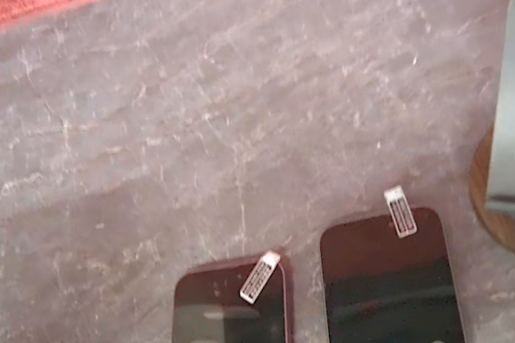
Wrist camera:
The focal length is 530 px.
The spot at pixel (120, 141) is 0.00m above the table.
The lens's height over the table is 0.28m.
